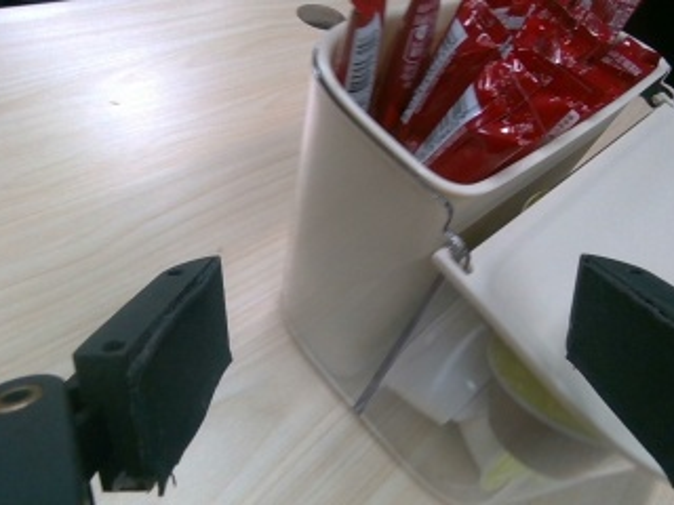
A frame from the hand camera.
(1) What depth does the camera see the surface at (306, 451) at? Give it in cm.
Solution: 19.5
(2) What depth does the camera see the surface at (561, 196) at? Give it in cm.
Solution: 14.2
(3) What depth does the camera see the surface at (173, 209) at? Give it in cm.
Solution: 25.9
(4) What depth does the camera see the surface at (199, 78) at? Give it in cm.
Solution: 33.6
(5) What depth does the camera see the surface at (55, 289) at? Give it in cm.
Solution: 21.7
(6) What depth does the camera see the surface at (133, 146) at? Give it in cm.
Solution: 28.2
